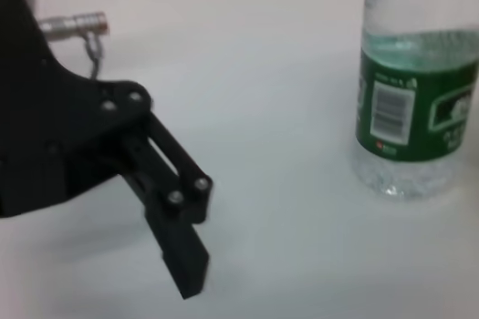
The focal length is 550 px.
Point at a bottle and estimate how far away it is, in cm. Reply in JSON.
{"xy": [419, 101], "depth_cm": 27.0}
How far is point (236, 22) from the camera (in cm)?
51.2
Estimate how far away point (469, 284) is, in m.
0.27
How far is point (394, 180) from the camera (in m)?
0.31
